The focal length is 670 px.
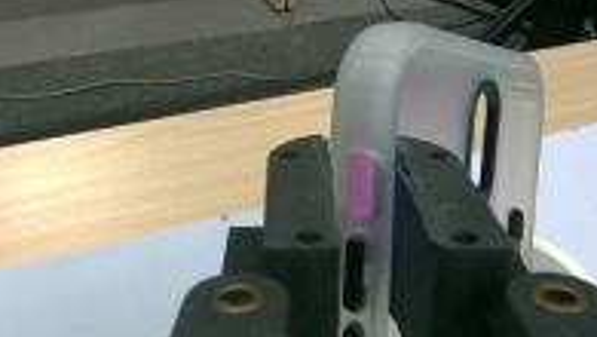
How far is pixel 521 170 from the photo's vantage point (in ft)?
0.441

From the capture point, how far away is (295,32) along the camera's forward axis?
1.688 m

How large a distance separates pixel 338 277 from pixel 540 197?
10.34 inches

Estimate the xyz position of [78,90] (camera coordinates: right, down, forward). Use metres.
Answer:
(-0.474, -0.168, 1.428)

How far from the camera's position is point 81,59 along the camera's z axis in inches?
59.40

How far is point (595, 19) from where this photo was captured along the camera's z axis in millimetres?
1412

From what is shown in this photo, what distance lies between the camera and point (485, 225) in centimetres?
8.3

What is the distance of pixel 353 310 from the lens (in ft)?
0.319

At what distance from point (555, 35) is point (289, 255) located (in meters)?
1.521

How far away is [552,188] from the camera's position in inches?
12.72

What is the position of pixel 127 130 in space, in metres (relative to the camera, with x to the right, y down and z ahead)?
(-0.093, -0.021, 0.361)

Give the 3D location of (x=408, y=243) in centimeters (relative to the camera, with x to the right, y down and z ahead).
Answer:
(1.5, 1.0, 9.1)

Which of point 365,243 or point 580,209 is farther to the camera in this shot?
point 580,209

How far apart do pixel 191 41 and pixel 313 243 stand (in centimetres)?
158.1

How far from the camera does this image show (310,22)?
173.1cm

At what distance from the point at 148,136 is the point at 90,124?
3.468 feet

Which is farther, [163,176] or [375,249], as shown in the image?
[163,176]

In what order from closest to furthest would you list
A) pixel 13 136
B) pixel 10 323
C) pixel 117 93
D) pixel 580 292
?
pixel 580 292
pixel 10 323
pixel 13 136
pixel 117 93

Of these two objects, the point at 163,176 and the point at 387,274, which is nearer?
the point at 387,274

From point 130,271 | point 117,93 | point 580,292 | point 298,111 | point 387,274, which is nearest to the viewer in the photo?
point 580,292

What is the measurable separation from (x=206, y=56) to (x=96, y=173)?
1272mm

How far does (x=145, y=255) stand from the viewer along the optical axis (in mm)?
269
